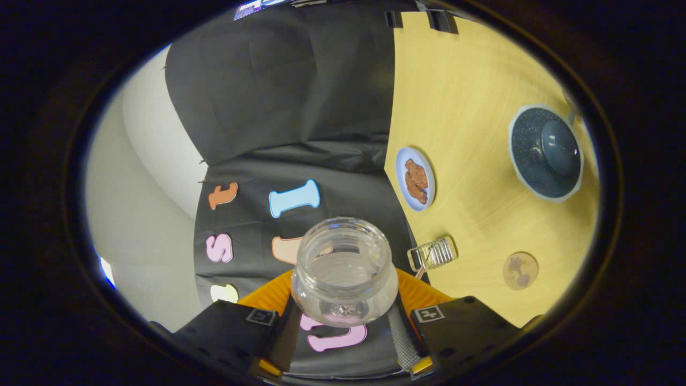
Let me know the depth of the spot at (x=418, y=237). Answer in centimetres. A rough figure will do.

about 56 centimeters

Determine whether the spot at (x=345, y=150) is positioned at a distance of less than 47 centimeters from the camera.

no

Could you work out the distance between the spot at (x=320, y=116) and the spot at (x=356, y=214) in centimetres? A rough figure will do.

about 72 centimeters

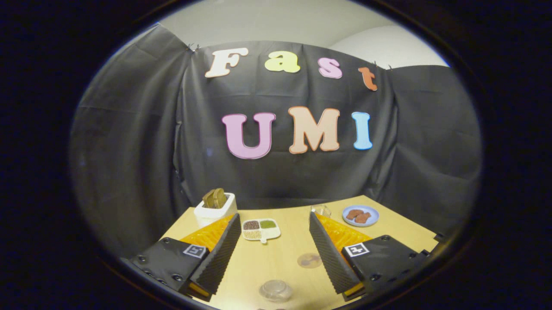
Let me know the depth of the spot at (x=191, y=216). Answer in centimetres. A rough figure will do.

about 55 centimeters

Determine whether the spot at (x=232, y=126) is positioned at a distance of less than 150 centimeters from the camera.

yes

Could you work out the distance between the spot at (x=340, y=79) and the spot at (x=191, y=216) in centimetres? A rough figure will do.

about 134 centimeters

